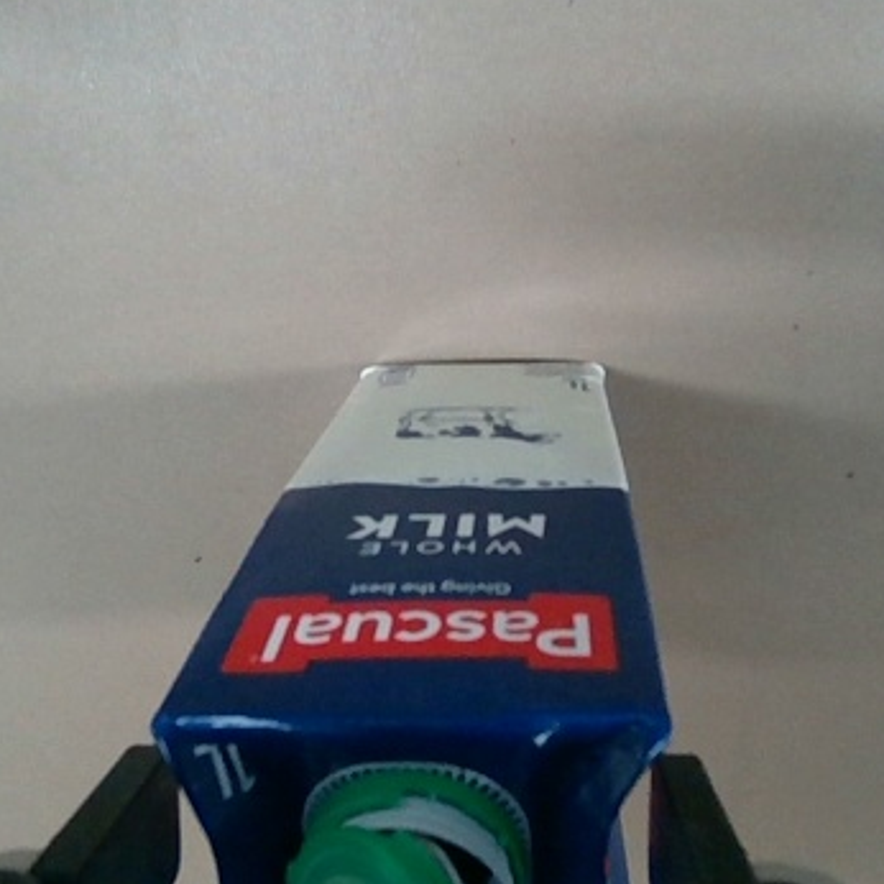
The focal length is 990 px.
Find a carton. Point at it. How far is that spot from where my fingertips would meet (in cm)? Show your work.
Where the fingertips would meet: at (413, 822), depth: about 16.4 cm
Carton: at (456, 565), depth: about 16.8 cm
Ahead = object depth - fingertip depth = 16.8 - 16.4 = 0.4 cm
Right of the fingertips: about 0.7 cm
Down from the fingertips: about -4.2 cm
Total distance = sqrt(ahead^2 + right^2 + down^2) = sqrt(0.4^2 + 0.7^2 + (-4.2)^2) = 4.3 cm
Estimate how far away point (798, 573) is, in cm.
32.5
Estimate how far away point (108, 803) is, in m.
0.134
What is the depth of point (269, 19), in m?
0.278
